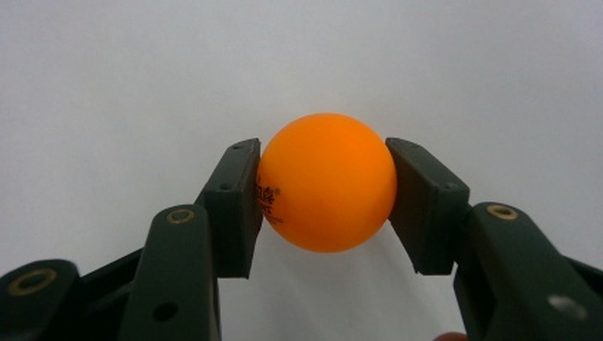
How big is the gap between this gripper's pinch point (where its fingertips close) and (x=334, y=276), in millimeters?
48

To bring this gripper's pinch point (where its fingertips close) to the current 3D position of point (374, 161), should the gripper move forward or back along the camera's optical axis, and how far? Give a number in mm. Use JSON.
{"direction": "back", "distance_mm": 24}

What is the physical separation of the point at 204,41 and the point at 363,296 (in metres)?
0.142

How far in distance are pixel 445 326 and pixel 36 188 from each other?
0.664 feet

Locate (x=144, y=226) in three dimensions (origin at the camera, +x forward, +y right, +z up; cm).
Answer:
(14.6, -7.4, -2.7)

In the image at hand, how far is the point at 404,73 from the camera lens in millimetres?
143

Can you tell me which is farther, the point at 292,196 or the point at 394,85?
the point at 394,85

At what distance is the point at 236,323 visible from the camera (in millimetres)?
138

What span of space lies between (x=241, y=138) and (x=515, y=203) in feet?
0.413

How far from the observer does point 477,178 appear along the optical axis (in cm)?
13.6

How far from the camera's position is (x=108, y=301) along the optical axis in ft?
0.207

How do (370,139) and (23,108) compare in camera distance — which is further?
(23,108)

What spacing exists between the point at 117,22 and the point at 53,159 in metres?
0.077

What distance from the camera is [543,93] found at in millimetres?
137

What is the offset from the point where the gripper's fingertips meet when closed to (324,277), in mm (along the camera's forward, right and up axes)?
(24, 2, -41)

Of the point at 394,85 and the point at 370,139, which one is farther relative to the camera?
the point at 394,85

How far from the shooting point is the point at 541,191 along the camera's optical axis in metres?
0.133

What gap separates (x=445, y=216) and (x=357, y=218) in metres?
0.022

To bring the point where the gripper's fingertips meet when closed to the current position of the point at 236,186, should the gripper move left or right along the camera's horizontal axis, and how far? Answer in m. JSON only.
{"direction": "left", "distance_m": 0.025}

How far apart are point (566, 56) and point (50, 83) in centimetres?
24.8

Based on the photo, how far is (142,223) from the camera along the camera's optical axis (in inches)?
5.74

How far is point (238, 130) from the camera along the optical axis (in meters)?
0.146

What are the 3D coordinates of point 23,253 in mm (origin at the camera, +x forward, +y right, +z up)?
(149, -135, -41)

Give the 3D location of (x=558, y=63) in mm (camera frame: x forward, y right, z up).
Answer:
(138, 116, 48)

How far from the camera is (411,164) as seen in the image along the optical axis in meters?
0.086
